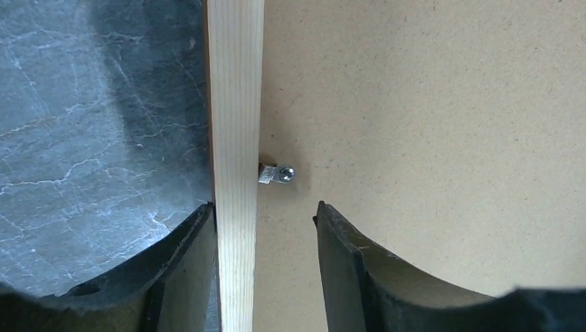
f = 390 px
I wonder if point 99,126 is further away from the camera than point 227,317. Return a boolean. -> false
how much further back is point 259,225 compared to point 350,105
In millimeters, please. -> ~25 millimeters
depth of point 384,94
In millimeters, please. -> ~144 millimeters
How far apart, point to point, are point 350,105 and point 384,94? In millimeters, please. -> ~13 millimeters
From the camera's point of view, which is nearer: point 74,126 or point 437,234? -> point 74,126
